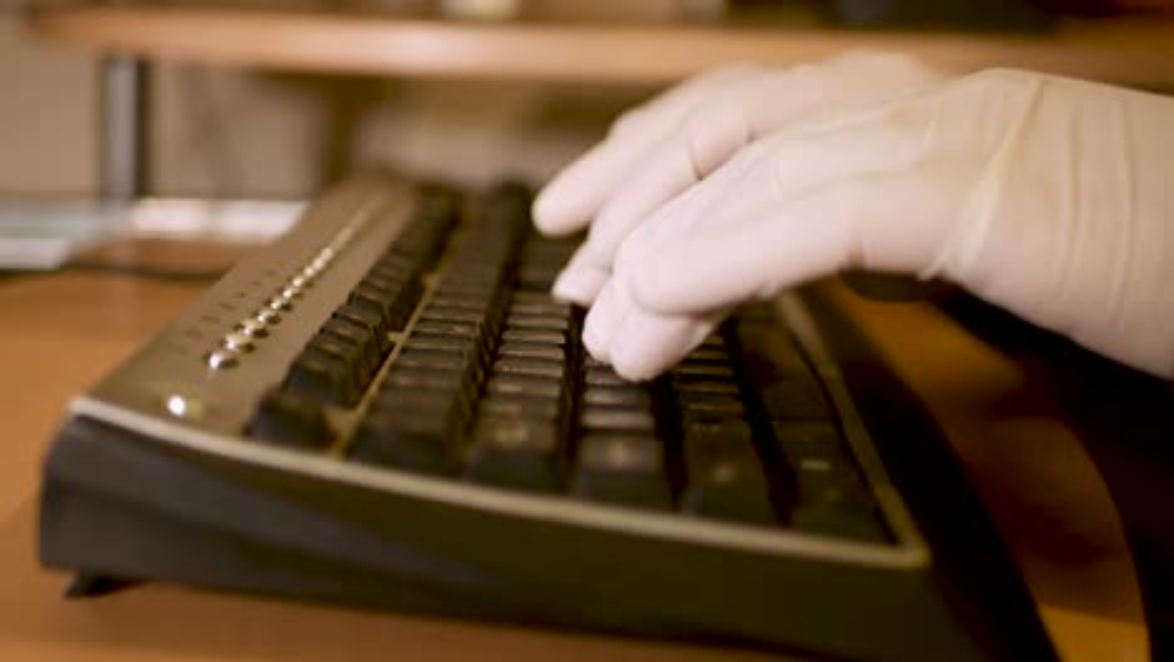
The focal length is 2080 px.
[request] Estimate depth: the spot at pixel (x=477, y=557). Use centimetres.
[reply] approximately 33.9 cm
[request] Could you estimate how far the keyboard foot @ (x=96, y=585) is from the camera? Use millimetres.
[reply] approximately 363 mm
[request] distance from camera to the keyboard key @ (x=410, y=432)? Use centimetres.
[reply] approximately 34.6 cm
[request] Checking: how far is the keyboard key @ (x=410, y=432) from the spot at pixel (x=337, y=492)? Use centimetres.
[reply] approximately 1.6 cm
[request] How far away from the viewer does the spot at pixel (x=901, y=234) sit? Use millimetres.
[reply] approximately 375 mm
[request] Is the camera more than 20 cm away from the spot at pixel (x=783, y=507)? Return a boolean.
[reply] true
